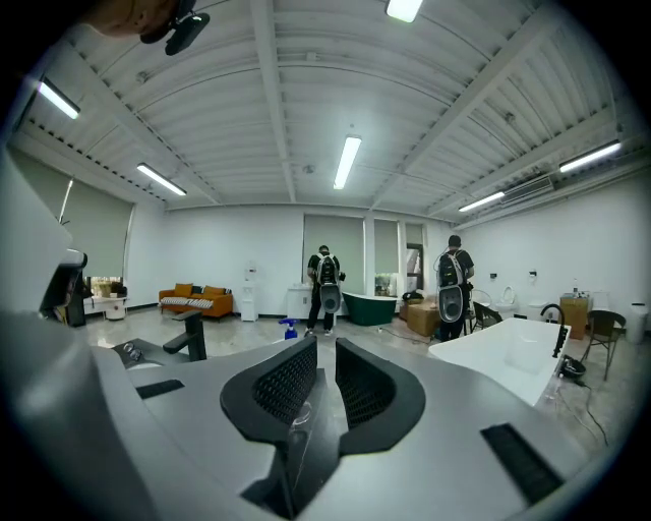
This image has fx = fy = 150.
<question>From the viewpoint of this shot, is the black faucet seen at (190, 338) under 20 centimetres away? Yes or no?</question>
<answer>no</answer>
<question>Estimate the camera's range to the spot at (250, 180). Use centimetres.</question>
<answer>275.3 centimetres</answer>
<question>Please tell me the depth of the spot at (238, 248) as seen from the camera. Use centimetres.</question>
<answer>338.5 centimetres</answer>
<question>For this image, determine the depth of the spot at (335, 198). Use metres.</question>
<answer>3.466 metres</answer>
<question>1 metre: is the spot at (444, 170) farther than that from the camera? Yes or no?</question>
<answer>yes</answer>
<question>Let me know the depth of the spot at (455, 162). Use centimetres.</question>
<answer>182.1 centimetres</answer>
